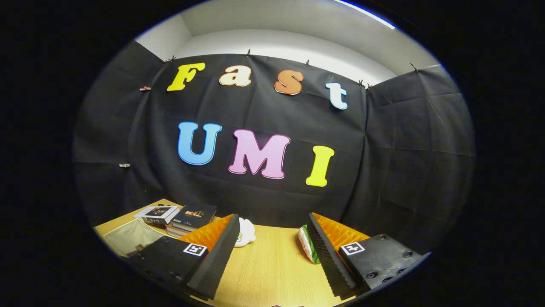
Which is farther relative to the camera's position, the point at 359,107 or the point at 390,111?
the point at 359,107

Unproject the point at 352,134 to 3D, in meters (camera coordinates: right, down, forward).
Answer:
(0.616, -0.230, 0.999)

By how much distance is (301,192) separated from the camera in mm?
934

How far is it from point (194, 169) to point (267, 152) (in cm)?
51.2

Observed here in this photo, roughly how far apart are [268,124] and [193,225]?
0.786 metres

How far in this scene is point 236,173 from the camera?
86.8 centimetres

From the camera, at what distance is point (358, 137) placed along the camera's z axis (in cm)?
101.1

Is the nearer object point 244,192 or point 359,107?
point 244,192

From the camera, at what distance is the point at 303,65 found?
92.9 centimetres

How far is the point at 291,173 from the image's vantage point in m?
0.921

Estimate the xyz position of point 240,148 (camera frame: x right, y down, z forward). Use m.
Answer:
(-0.229, -0.079, 0.870)

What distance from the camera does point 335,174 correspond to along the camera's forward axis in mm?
973

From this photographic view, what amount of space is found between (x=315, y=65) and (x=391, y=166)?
1200 mm

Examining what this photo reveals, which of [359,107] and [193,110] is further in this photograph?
[359,107]

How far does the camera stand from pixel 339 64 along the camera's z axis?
107.8cm

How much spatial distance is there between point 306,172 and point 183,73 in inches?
54.51

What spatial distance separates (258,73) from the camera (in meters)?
0.867
